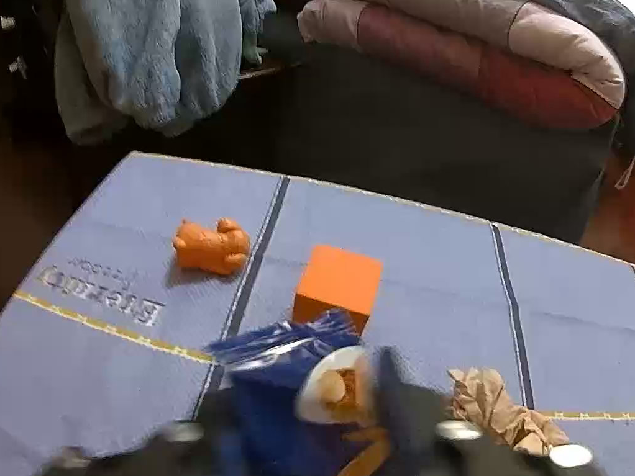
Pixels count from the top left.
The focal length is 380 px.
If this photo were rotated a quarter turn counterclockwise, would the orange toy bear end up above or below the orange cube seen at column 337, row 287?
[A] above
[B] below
[B]
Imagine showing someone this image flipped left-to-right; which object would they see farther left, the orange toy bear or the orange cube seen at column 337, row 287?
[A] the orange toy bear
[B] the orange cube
[B]
